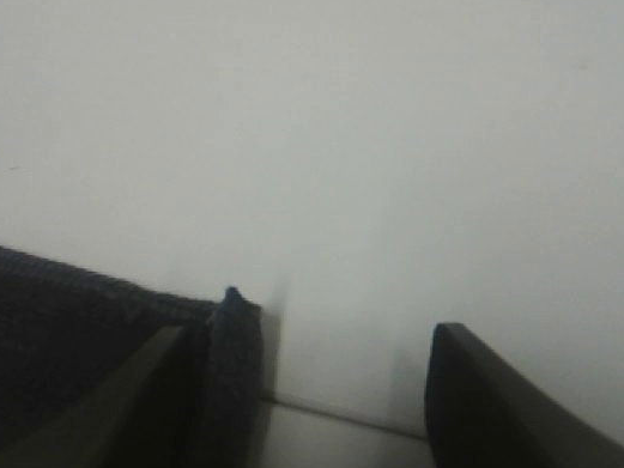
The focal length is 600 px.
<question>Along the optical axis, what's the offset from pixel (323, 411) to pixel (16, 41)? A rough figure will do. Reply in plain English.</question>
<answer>Just about 63mm.</answer>
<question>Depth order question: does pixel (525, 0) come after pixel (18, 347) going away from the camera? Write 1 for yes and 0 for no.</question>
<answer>1</answer>
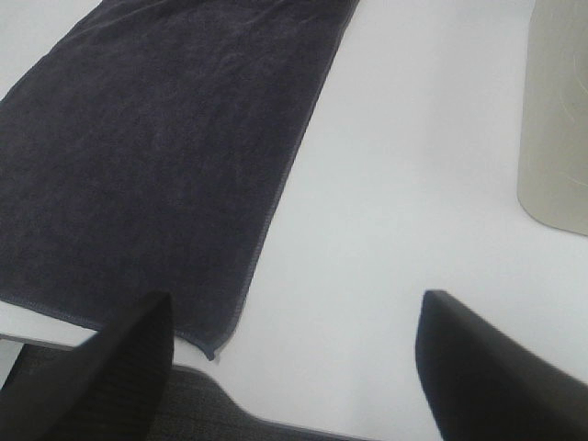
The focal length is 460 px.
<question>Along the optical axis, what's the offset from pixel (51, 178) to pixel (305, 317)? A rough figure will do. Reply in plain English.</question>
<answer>Just about -80mm.</answer>
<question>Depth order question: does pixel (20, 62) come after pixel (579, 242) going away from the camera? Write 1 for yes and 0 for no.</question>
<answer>1</answer>
